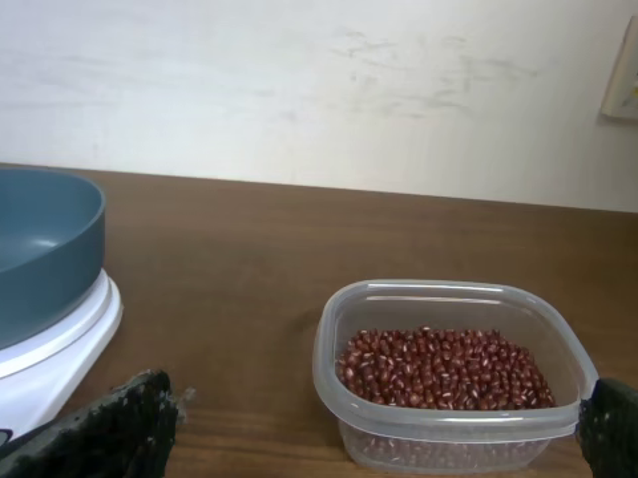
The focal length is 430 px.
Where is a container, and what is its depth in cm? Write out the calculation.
Position in the image: (407, 440)
Edges: (314, 377), (596, 377)
Apparent size = 596 - 314 = 282 px
Physical size ~ 15.7 cm
Distance = focal length * physical size / apparent size = 430 * 15.7 / 282 = 23.9 cm
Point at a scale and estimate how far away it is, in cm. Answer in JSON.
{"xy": [20, 379], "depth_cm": 26.1}
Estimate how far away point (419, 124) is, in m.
0.584
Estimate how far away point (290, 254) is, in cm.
45.8
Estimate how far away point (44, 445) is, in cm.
6.1
